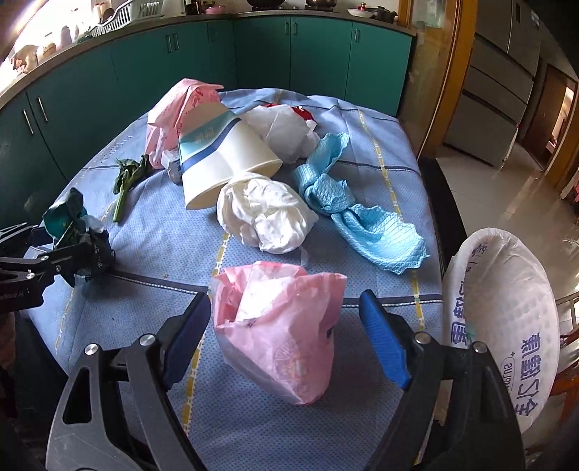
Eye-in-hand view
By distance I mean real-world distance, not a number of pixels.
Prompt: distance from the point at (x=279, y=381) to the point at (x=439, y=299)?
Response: 14.7 centimeters

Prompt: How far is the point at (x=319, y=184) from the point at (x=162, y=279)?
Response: 14.8 centimeters

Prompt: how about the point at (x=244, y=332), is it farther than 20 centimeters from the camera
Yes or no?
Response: No

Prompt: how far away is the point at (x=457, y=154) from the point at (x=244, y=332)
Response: 192.2 centimeters

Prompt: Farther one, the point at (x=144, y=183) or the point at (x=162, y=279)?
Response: The point at (x=144, y=183)

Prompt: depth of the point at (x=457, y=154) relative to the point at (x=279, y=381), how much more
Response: 119.5 centimeters

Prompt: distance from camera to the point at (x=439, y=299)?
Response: 14.7 centimeters

